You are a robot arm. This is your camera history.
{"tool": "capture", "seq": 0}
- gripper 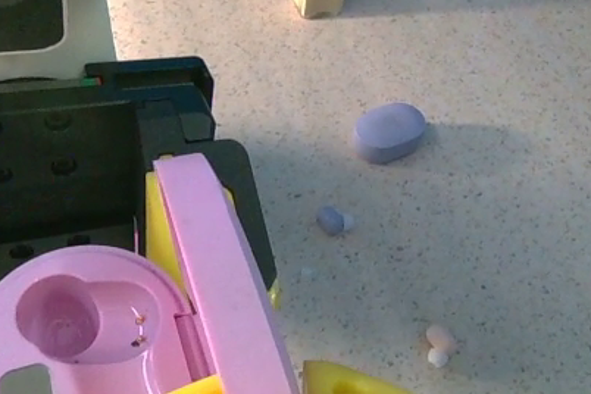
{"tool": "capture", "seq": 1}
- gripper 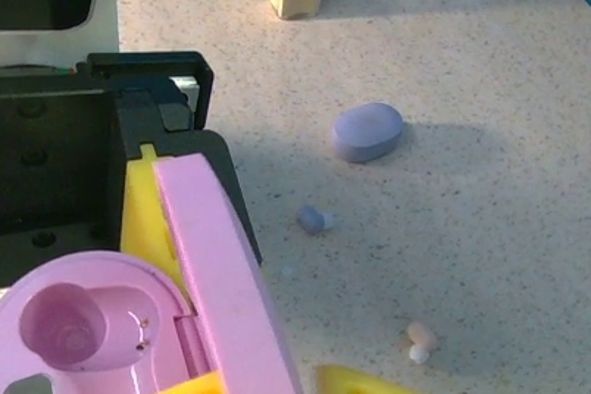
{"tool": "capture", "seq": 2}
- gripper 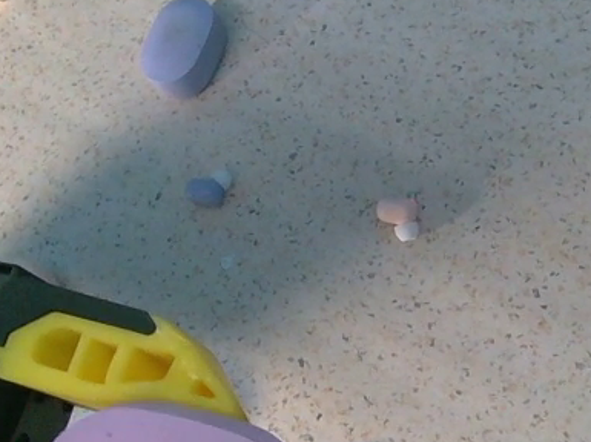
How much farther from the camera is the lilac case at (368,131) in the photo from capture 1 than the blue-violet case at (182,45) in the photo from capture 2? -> 10.3 centimeters
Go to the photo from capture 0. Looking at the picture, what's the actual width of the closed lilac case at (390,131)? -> About 6.1 centimeters
